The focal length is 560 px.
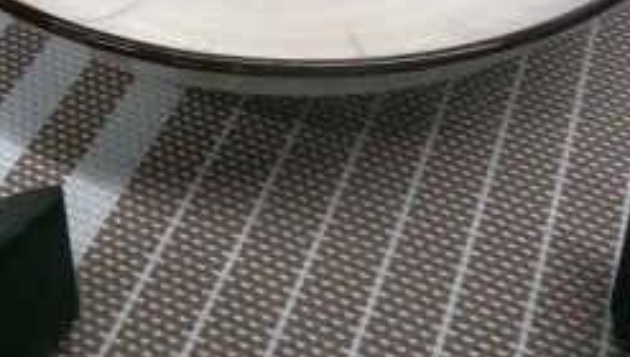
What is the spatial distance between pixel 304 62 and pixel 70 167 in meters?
0.06

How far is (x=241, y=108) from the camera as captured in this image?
0.11 m

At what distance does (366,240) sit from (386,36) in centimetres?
4.0

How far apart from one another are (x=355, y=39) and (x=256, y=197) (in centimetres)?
3.7

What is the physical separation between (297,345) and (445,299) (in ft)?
0.09

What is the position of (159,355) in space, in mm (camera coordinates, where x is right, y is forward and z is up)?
(-26, 91, -29)

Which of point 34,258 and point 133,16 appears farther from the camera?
point 133,16

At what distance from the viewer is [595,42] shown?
123mm

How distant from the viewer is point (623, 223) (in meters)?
0.10

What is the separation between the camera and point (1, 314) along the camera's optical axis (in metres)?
0.07

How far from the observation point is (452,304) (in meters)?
0.10

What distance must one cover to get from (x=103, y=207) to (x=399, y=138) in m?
0.06

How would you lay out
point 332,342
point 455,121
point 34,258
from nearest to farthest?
point 34,258, point 332,342, point 455,121

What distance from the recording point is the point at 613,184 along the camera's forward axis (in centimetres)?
10.8

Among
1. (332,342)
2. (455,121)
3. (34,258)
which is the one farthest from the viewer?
(455,121)

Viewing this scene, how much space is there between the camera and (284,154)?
10.8 centimetres

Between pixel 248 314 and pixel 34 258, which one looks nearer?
pixel 34 258

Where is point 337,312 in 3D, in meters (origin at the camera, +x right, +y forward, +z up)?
(0.004, 0.095, -0.023)

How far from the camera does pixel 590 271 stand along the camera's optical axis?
3.94 inches

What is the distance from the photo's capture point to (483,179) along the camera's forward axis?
0.11m

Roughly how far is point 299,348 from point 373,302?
0.049 feet

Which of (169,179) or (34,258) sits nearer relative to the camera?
(34,258)

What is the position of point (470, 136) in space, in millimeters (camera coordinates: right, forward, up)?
(31, 112, 8)
